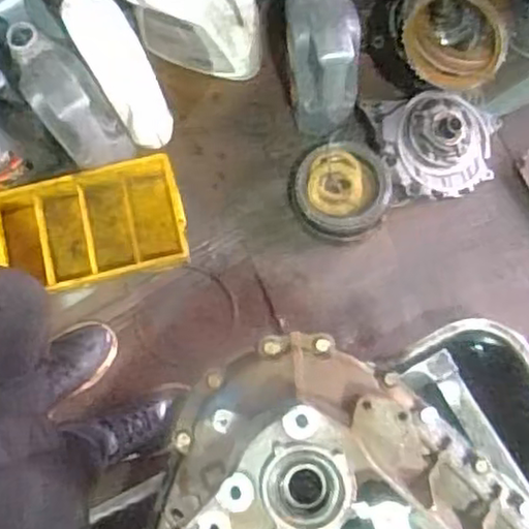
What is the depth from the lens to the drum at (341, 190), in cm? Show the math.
Opposite edges: (290, 190), (392, 190)
Physical span parallel to the image plane: about 19.1 cm
Span in pixels = 392 - 290 = 102 px
Focal length: about 710 px
Distance from the camera = focal length * physical span / span in pixels = 710 * 19.1 / 102 = 133.0 cm
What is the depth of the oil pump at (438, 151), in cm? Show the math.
Opposite edges: (366, 120), (500, 120)
Physical span parallel to the image plane: about 25.4 cm
Span in pixels = 500 - 366 = 134 px
Distance from the camera = focal length * physical span / span in pixels = 710 * 25.4 / 134 = 134.6 cm
